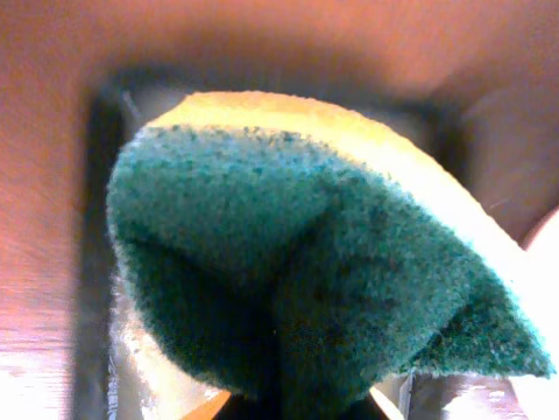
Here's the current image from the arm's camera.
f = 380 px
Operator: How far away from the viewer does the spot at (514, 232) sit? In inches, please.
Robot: 9.1in.
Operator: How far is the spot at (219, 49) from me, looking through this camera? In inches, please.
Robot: 8.5in.
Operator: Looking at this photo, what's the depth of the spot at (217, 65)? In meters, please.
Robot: 0.216m.
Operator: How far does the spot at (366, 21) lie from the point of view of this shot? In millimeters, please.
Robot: 221mm.
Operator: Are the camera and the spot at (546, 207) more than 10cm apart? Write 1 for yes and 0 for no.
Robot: 1
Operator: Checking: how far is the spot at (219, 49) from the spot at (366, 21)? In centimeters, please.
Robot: 8.8cm.
